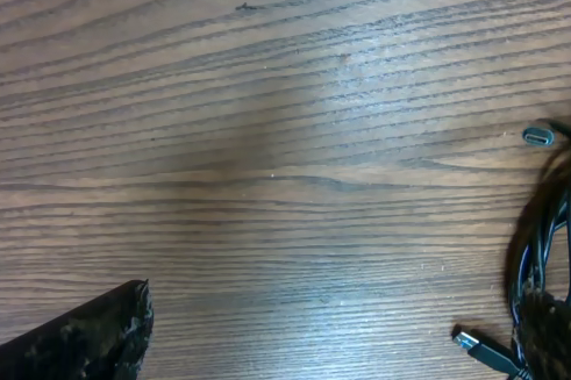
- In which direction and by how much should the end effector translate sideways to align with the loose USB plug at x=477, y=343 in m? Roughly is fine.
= right 0.09
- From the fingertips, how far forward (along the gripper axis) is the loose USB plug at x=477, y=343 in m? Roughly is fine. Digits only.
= 0.10
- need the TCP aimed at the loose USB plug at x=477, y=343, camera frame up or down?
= down
